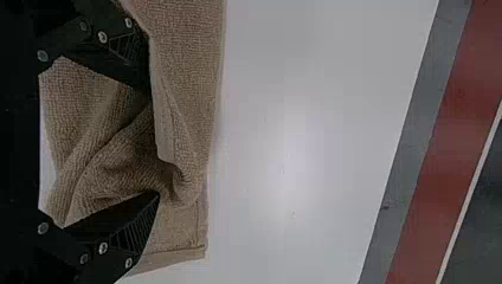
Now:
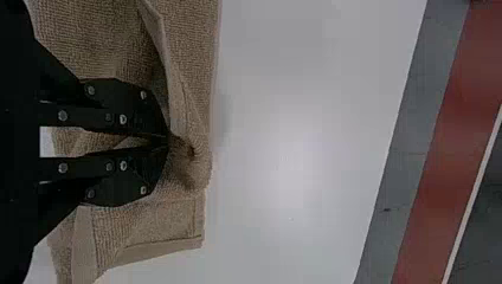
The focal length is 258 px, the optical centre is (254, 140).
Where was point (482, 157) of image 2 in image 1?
[480, 157]
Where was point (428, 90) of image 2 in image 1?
[428, 89]
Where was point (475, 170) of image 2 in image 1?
[472, 170]
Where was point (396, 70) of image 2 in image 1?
[405, 72]
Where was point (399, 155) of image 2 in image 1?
[398, 154]
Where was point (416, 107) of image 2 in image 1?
[416, 106]
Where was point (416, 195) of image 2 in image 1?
[413, 194]
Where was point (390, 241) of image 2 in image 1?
[387, 239]
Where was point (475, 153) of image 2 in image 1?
[473, 152]
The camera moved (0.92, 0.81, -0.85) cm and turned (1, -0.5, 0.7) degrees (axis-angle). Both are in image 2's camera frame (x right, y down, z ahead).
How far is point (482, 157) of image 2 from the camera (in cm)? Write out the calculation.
In image 1: (480, 157)
Lens distortion: small
Without the rotation = (480, 157) rotated by (-1, 0.5, -0.7) degrees = (485, 159)
Shift in x = 485 − 482 = 3 px, too small to triangulate
Depth ≈ 222.6 cm
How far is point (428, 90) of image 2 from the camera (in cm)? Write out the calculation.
In image 1: (428, 89)
Lens distortion: small
Without the rotation = (428, 89) rotated by (-1, 0.5, -0.7) degrees = (430, 91)
Shift in x = 430 − 428 = 2 px, too small to triangulate
Depth ≈ 166.1 cm
